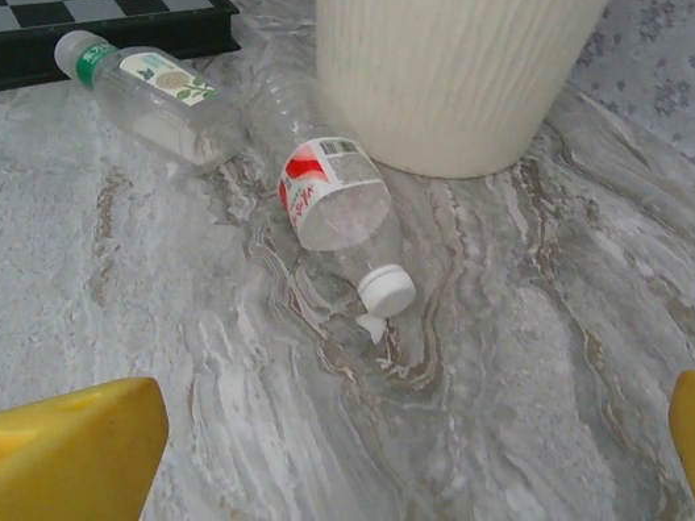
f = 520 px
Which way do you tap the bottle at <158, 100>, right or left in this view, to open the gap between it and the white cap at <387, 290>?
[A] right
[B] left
[B]

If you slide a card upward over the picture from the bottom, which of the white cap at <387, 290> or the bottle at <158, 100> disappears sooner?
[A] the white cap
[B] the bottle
[A]

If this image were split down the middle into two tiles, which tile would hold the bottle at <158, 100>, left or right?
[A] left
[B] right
[A]

